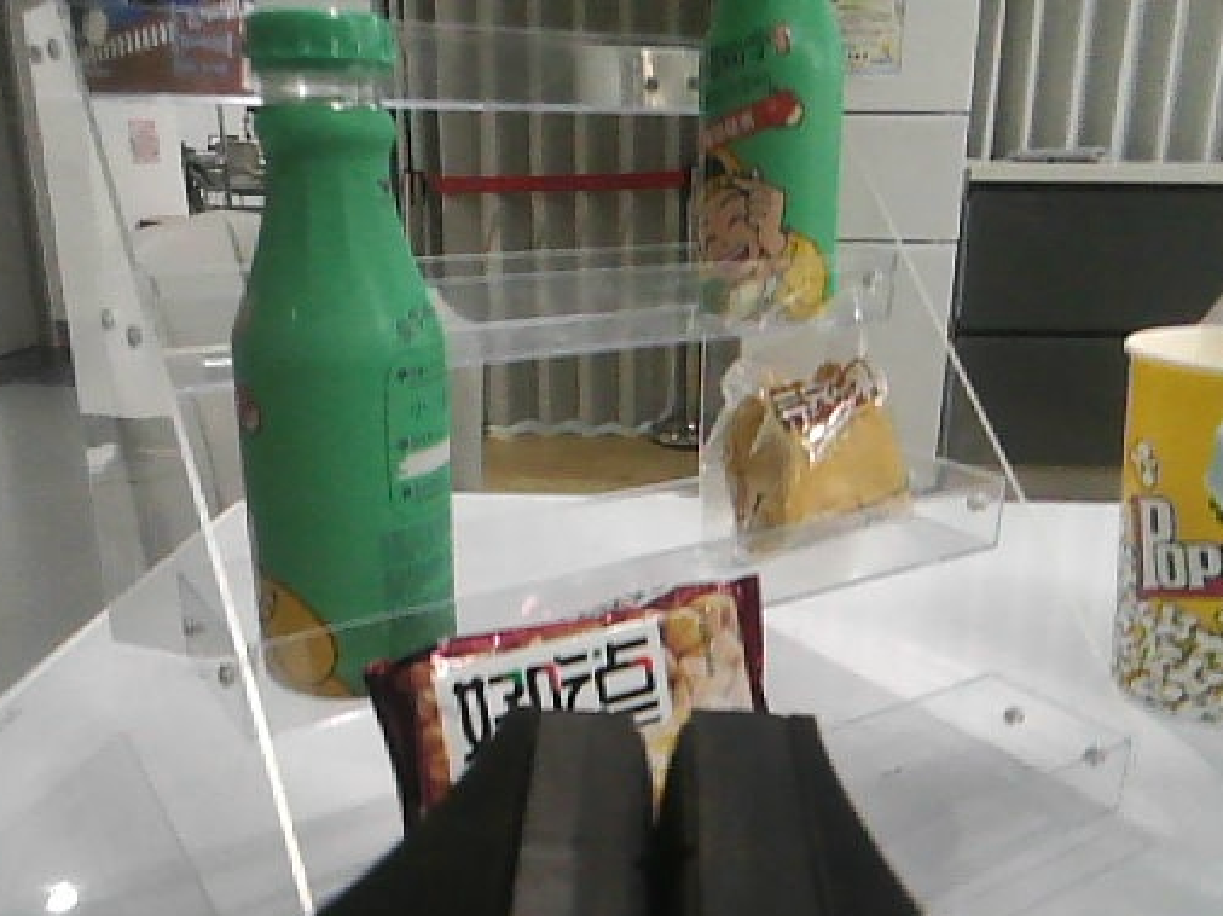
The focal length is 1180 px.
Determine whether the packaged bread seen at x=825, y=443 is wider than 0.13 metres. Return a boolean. False
